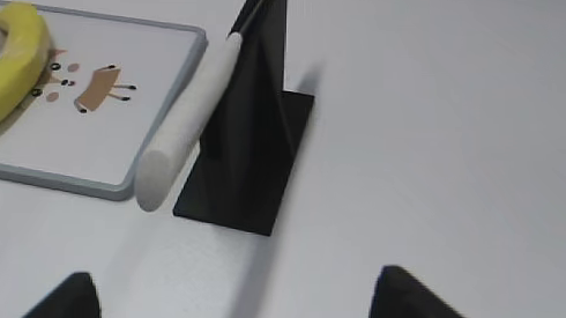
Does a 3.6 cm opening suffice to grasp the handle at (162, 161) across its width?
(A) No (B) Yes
(B)
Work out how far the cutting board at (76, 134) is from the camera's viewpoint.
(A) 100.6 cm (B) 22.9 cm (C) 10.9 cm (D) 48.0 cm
(D)
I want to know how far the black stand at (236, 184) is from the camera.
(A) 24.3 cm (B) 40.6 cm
(B)
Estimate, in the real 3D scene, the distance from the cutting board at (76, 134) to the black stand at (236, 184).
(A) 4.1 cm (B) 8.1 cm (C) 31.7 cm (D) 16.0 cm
(D)
